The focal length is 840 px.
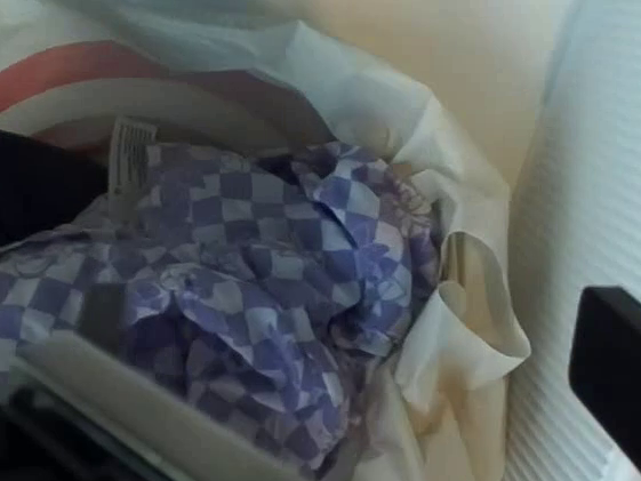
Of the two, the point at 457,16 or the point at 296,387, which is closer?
the point at 296,387

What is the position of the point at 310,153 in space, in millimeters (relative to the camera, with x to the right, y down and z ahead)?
(-6, -43, 411)

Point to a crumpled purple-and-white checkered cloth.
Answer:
(249, 259)

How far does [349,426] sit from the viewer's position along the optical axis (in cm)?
37.3

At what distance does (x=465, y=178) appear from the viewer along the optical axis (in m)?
0.382

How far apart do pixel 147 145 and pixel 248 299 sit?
11.2 cm

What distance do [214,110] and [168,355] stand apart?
0.135 metres

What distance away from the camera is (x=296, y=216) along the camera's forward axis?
0.389 metres

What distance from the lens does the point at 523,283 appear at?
436 millimetres

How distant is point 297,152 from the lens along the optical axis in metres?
0.421

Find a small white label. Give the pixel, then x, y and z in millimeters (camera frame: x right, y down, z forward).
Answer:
[131, 153], at (-95, -44, 413)

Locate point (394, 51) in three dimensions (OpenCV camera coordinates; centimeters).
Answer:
(3.8, -9.9, 44.6)

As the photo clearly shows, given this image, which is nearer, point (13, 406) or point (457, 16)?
point (13, 406)

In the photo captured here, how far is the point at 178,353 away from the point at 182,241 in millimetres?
51

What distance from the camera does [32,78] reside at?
1.295 ft

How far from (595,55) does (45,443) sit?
381 millimetres

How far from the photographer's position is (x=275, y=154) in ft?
1.398

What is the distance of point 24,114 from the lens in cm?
40.4

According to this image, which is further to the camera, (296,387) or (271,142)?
(271,142)
